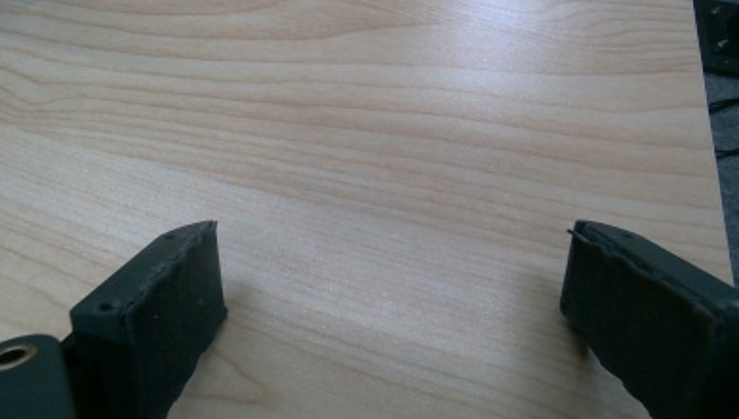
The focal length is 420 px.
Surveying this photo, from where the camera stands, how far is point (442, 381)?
3.67 inches

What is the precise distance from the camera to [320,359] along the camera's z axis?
9.5cm

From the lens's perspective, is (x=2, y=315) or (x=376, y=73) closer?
(x=2, y=315)

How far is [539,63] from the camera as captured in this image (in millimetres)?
144

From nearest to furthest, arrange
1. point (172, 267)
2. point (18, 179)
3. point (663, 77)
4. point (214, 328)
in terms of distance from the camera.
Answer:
point (172, 267)
point (214, 328)
point (18, 179)
point (663, 77)

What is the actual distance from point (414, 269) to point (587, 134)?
71 mm

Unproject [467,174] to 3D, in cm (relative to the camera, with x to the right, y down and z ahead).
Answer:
(2.8, -1.0, 12.1)

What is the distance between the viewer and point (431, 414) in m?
0.090

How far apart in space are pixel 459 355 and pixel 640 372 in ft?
0.121

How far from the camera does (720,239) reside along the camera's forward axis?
0.113 meters

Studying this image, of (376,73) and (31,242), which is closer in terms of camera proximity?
(31,242)

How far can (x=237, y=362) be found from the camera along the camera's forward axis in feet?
0.308

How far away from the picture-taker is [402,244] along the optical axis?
0.359 ft

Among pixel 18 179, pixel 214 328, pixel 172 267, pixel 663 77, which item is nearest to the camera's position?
pixel 172 267

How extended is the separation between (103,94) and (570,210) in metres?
0.148

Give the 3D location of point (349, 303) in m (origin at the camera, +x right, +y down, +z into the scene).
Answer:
(-0.005, 0.023, 0.101)

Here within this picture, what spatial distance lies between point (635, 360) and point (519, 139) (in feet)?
0.241

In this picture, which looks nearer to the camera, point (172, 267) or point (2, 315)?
point (172, 267)

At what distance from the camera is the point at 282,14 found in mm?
153

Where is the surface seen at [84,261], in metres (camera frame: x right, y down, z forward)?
(-0.074, 0.014, 0.104)

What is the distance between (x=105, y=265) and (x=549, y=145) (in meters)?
0.129

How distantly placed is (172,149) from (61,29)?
75 mm

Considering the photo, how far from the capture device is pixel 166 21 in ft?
0.492
